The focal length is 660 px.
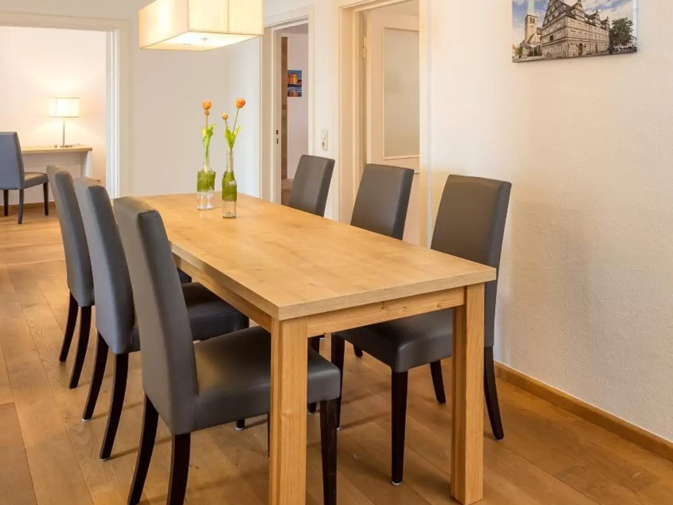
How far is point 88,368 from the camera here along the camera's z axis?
3.18 m

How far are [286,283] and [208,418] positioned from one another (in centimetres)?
42

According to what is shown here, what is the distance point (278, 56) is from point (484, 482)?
3.93m

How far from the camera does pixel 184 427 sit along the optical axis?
176cm

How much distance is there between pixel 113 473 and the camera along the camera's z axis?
2251mm

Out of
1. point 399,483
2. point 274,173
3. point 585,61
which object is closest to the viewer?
point 399,483

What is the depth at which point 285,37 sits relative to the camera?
18.5 feet

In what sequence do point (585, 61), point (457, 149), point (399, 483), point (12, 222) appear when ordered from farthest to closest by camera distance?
point (12, 222), point (457, 149), point (585, 61), point (399, 483)

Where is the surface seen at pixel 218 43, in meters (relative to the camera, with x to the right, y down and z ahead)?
(-0.58, -1.02, 3.17)

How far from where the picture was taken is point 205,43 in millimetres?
3190

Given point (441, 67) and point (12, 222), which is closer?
point (441, 67)

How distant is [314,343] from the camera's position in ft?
10.3

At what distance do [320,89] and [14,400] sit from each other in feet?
8.87

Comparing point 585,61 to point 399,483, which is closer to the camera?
point 399,483

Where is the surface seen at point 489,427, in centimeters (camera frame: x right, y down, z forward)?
(61, 69, 268)

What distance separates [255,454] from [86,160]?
689 cm

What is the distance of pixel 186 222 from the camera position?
2879 millimetres

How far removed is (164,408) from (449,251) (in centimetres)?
135

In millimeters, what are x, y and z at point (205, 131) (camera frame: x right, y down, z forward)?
(-614, -564, 3040)

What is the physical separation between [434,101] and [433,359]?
164 cm

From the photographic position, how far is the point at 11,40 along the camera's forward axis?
782 cm

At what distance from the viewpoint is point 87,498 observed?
2.09 m

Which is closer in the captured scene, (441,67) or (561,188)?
(561,188)
